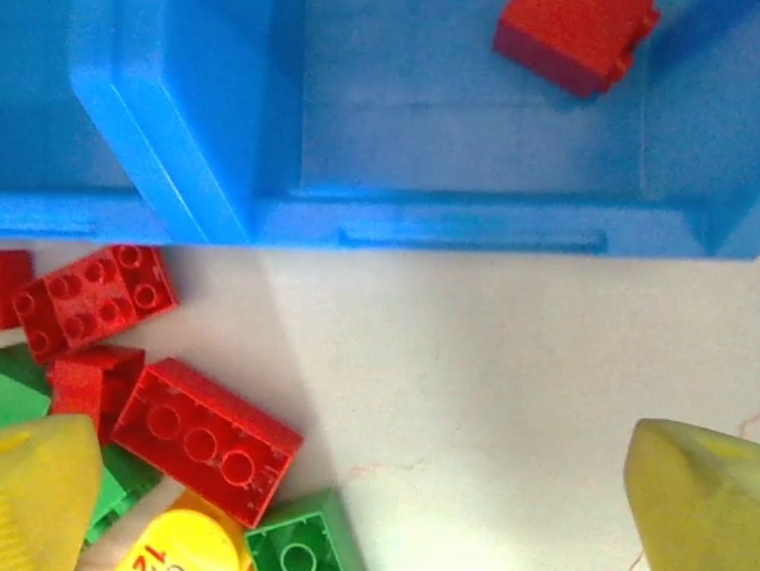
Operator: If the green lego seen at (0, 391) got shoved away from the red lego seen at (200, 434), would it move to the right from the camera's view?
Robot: No.
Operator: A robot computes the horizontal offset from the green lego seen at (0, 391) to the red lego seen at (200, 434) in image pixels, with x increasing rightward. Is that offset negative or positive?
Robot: Positive.
